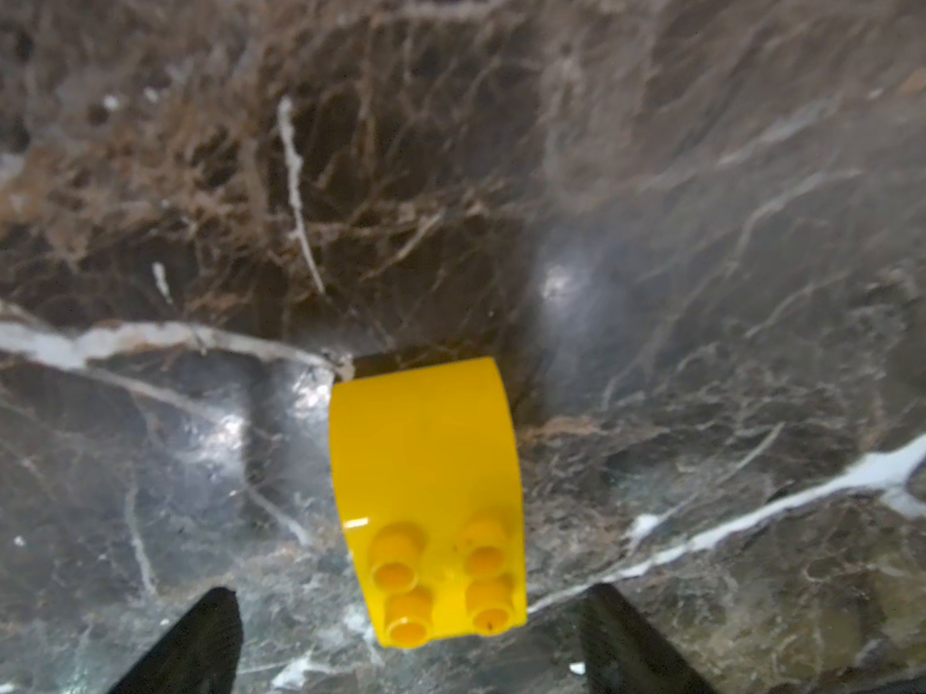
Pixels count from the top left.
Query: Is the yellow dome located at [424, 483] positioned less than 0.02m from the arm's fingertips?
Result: no
